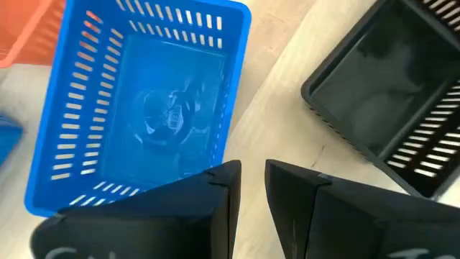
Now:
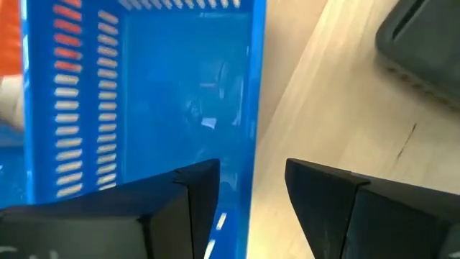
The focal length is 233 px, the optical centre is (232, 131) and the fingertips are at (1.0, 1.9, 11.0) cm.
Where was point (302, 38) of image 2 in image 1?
[260, 78]
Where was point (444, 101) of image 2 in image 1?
[338, 132]
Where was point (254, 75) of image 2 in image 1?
[229, 107]
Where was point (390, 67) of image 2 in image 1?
[310, 108]
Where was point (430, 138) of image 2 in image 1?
[331, 156]
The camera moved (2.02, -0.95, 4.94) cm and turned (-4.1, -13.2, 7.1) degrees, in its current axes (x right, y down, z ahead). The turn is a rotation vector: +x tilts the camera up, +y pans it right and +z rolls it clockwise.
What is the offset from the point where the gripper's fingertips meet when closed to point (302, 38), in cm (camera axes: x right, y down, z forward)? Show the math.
Same point in image 1: (260, 78)
Lens distortion: small
Corrected for the turn = (260, 78) rotated by (4.1, 13.2, -7.1) degrees = (310, 50)
Disparity in y = 50 - 38 = 12 px
Pixels from centre = 50 - 131 = -81 px
Depth = (focal length * move down - pixels from centre * move ahead) / disparity = (233 * (-0.95) - (-81) * 4.94) / 12 = (-221.35 - (-400.14)) / 12 = 178.79 / 12 = 14.9 cm
Right of the camera = (x - centre x) * depth / focal length = (302 - 232) * 14.9 / 233 = 4.5 cm
Down from the camera = (y - centre y) * depth / focal length = (38 - 131) * 14.9 / 233 = -5.9 cm
From the fingertips = (right, down, depth) - fingertips = (4.5, -5.9, 14.9) - (1.0, 1.9, 11.0) = (3.5, -7.8, 3.9) cm
Between the fingers? no
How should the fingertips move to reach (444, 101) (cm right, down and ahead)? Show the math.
Same point in image 1: (338, 132)
Lens distortion: small
Corrected for the turn = (338, 132) rotated by (4.1, 13.2, -7.1) degrees = (410, 95)
Disparity in x = 410 - 444 = -34 px
Pixels from centre = 410 - 232 = 178 px
Depth = (focal length * move right - pixels from centre * move ahead) / disparity = (233 * 2.02 - 178 * 4.94) / (-34) = (470.66 - 879.32) / (-34) = -408.66 / (-34) = 12.0 cm
Right of the camera ≈ 11.1 cm
Down from the camera ≈ -1.5 cm
From the fingertips = (right, down, depth) - fingertips = (11.1, -1.5, 12.0) - (1.0, 1.9, 11.0) = (10.1, -3.4, 1.0) cm
Between the fingers? no
